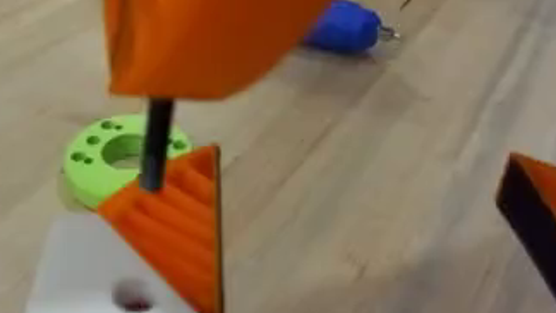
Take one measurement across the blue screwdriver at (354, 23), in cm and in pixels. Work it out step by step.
True span: about 4.4 cm
Endpoints: (345, 54), (361, 5)
Span in pixels = sqrt((361 - 345)^2 + (54 - 5)^2) = 52 px
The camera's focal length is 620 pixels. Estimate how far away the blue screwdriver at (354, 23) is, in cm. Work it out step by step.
Depth = focal length * true span / span in pixels = 620 * 4.4 / 52 = 52.5 cm
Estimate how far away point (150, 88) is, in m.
0.091
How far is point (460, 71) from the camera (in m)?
0.554
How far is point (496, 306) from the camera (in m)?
0.354
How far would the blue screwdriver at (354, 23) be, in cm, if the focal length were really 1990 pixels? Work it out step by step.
Depth = focal length * true span / span in pixels = 1990 * 4.4 / 52 = 168.4 cm
